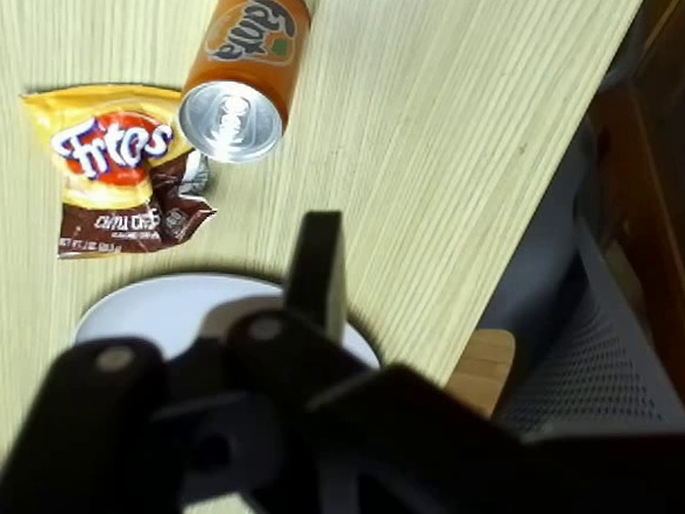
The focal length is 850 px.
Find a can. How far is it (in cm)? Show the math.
Location: (241, 81)
Opposite edges: (195, 57), (295, 83)
Size in pixels = sqrt((295 - 195)^2 + (83 - 57)^2) = 103 px
Actual size: about 5.3 cm
Depth = focal length * actual size / size in pixels = 850 * 5.3 / 103 = 43.7 cm
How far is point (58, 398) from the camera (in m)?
0.101
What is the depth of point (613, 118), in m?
1.153
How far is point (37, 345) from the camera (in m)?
0.737
